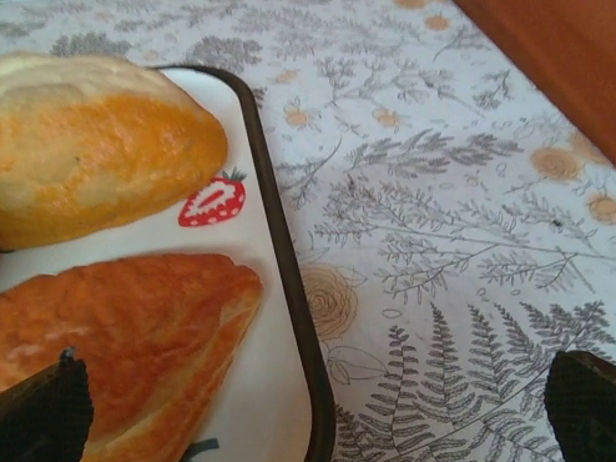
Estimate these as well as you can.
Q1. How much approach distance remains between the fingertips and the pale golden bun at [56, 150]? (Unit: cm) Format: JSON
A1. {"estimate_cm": 12.3}

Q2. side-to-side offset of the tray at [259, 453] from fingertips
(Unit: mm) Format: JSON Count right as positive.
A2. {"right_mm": -20}

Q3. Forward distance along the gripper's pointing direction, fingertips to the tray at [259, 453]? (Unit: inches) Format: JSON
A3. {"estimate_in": 1.9}

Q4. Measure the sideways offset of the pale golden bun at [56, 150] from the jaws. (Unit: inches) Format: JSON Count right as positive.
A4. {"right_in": -4.3}

